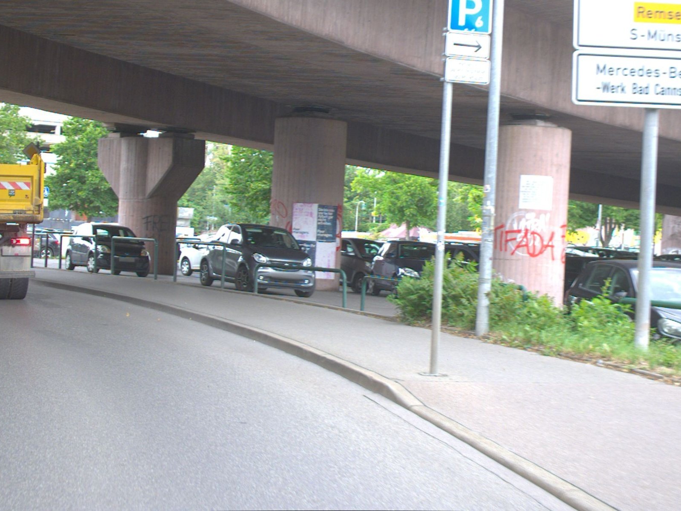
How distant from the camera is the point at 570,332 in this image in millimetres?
17661

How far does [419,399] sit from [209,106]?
37.2 m

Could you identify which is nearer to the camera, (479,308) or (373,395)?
(373,395)

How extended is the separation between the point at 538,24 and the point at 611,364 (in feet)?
63.8

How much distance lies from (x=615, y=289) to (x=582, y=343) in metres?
1.13

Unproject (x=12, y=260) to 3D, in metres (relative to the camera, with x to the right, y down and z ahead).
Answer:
(-6.03, 0.09, 26.74)

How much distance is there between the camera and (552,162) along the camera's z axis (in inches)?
1377

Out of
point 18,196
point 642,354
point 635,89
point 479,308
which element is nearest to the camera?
point 642,354

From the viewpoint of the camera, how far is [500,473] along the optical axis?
9.00 meters

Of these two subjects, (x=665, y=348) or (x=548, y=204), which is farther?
(x=548, y=204)

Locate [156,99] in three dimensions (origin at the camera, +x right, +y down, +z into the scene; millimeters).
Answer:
(-5901, -4981, 46756)

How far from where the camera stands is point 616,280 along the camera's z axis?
17585 millimetres

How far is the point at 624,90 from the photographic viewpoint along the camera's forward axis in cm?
1648

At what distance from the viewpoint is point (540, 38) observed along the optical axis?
111 feet

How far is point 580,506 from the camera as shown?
7879mm

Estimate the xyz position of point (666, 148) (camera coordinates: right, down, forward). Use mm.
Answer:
(9442, -3068, 42268)

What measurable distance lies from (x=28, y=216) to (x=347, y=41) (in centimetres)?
706

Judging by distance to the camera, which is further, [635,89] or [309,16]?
[309,16]

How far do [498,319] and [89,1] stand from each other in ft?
38.6

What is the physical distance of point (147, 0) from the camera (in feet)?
87.1

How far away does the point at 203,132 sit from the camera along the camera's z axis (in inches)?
1915

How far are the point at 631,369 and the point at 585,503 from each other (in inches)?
292

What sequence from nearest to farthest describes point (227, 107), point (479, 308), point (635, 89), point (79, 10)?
point (635, 89) < point (479, 308) < point (79, 10) < point (227, 107)
